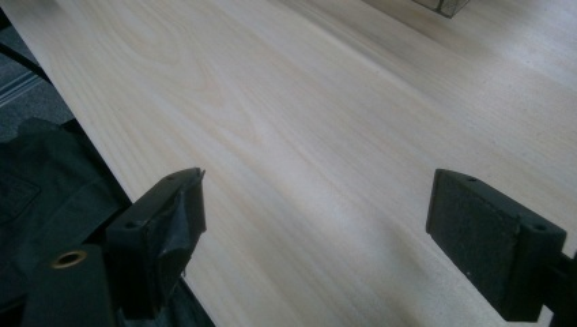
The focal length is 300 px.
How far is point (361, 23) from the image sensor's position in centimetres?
17.7

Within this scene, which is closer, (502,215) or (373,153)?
(502,215)

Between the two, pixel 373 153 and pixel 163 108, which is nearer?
pixel 373 153

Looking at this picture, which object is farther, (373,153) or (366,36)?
(366,36)

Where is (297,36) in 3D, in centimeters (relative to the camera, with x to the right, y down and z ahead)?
(0.6, -7.6, 17.7)

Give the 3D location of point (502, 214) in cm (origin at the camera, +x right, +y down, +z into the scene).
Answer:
(4.9, 1.2, 6.7)

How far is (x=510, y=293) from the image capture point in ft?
0.213

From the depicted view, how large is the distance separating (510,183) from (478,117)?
0.113 feet

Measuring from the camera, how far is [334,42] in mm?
172

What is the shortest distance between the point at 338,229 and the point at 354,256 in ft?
0.041

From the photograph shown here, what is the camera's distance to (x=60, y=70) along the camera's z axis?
182mm

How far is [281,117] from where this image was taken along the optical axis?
5.97 inches

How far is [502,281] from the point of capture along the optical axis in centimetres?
6.6

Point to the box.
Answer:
[444,7]

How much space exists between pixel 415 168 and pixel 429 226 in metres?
0.030

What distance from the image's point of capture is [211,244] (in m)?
0.127

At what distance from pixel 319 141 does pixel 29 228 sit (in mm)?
215

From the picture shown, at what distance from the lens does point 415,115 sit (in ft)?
0.478
